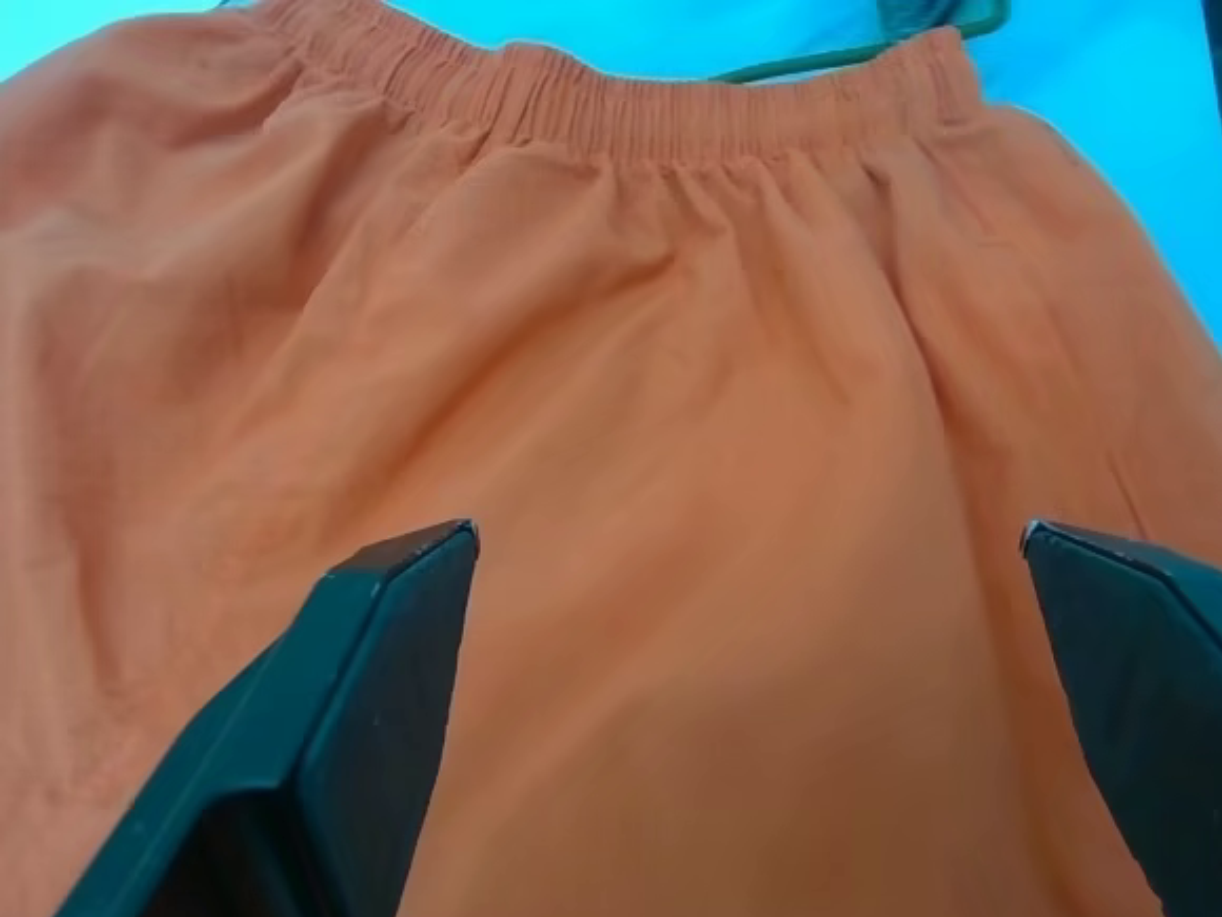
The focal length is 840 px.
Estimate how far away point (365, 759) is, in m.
0.069
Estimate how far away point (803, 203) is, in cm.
21.3
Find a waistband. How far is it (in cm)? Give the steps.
Location: (527, 93)
Endpoints: (331, 71), (979, 103)
Apparent size = √((979 - 331)² + (103 - 71)²) = 649 px
True size ≈ 18.5 cm
Depth = focal length · true size / apparent size = 840 · 18.5 / 649 = 23.9 cm
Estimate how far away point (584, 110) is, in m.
0.232
